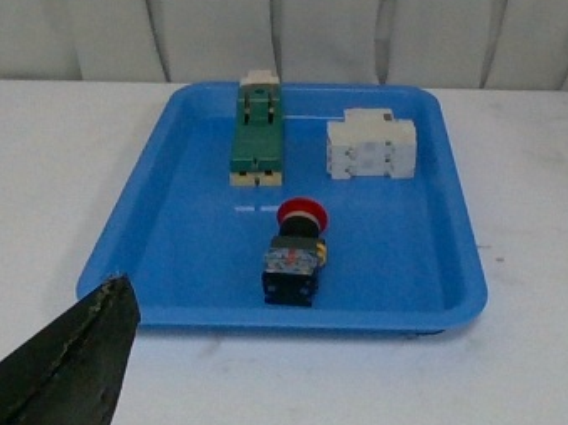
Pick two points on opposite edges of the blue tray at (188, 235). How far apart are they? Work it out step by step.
Actual size: about 26.1 cm
Opposite edges: (118, 203), (466, 210)
Apparent size = sqrt((466 - 118)^2 + (210 - 203)^2) = 348 px
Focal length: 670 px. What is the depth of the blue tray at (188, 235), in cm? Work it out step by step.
Distance = focal length * actual size / apparent size = 670 * 26.1 / 348 = 50.2 cm
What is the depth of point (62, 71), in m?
0.730
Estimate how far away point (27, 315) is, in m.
0.449
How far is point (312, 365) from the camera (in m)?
0.419
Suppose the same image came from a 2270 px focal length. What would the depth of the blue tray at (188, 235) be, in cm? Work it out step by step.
Distance = focal length * actual size / apparent size = 2270 * 26.1 / 348 = 170.2 cm
